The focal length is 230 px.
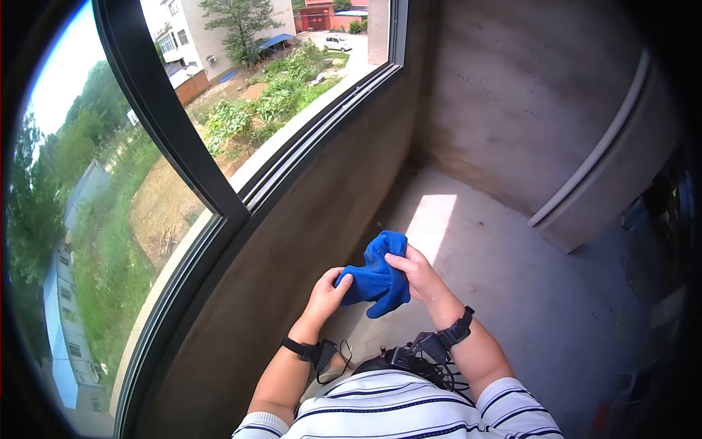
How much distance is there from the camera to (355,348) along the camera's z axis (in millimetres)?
1256

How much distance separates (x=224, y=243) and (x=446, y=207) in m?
1.674

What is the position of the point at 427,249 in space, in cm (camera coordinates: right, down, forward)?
(55.1, 18.0, 152.5)

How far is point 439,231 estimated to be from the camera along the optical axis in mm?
1614

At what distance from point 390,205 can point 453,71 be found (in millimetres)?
1106

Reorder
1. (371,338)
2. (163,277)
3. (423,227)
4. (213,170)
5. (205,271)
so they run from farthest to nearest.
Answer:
(423,227), (371,338), (163,277), (205,271), (213,170)

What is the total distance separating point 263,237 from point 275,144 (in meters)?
0.268

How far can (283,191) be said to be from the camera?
55.5cm

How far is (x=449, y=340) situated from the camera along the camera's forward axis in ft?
1.076

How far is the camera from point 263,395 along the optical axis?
309 millimetres

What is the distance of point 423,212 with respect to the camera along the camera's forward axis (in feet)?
5.517

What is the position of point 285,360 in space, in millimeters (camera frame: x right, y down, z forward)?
(-117, 249, 347)

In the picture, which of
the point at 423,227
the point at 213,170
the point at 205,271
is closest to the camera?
the point at 213,170

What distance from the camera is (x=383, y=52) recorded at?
852 millimetres

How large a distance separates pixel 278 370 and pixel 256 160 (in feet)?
1.700

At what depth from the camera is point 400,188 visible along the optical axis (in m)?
1.804

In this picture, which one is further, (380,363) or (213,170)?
(380,363)

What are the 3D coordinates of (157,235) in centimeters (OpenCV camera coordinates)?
(-846.3, 49.2, 725.1)

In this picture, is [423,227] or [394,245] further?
[423,227]

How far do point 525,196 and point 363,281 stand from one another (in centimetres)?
181.8

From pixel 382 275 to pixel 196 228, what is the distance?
19.72 inches

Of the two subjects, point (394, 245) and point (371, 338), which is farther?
point (371, 338)

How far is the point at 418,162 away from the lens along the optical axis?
187.0cm
